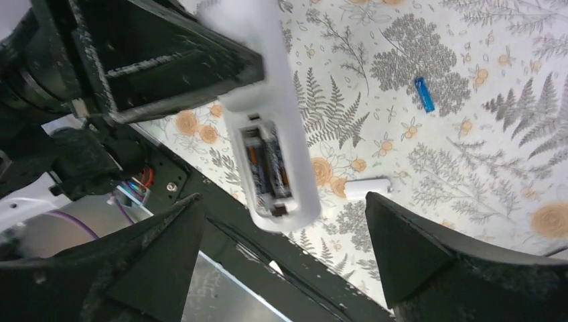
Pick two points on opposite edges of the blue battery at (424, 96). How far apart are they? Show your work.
True size ≈ 4.3 cm
Edge pixels: (417, 78), (430, 111)
Apparent size = √((430 − 417)² + (111 − 78)²) = 35 px
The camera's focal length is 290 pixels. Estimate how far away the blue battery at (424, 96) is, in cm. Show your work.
Distance from the camera = focal length × true size ÷ apparent size = 290 × 4.3 ÷ 35 = 35.6 cm
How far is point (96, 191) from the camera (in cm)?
37.7
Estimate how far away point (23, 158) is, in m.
0.216
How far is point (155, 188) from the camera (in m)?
0.484
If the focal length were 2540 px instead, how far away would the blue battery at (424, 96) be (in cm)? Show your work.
Distance from the camera = focal length × true size ÷ apparent size = 2540 × 4.3 ÷ 35 = 312.1 cm
